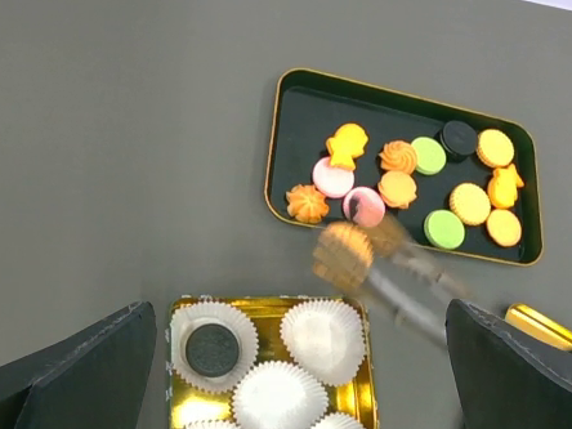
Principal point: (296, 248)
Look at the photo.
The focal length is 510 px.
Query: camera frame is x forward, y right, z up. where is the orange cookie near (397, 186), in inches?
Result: (20.9, 4.2, 2.6)
